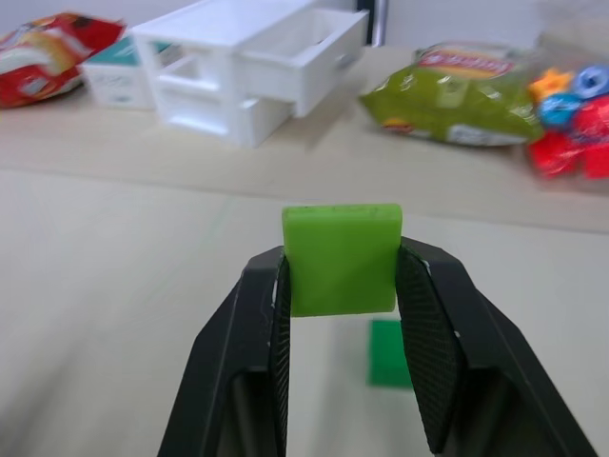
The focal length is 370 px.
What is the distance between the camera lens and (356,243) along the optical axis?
0.090 meters

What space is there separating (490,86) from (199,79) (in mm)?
300

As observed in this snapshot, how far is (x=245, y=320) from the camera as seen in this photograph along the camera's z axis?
0.065 metres

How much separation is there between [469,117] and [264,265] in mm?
346

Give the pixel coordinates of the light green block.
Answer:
(342, 257)

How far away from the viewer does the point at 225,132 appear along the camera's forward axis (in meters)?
0.422

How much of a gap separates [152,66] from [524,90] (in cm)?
38.8

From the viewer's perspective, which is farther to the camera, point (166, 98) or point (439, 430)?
point (166, 98)

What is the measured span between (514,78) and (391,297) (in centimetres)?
35.1

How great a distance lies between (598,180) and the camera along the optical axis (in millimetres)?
339

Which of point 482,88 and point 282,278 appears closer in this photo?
point 282,278

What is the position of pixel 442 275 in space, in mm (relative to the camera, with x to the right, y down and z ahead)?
(26, 9, 70)

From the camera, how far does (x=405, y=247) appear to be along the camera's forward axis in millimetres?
87

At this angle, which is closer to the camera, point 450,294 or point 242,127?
point 450,294

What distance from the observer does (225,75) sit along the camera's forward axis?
37.9cm

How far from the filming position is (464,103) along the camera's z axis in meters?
0.356

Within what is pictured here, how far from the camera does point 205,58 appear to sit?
382mm

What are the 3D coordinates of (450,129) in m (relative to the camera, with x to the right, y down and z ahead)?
(0.147, -0.097, 0.373)
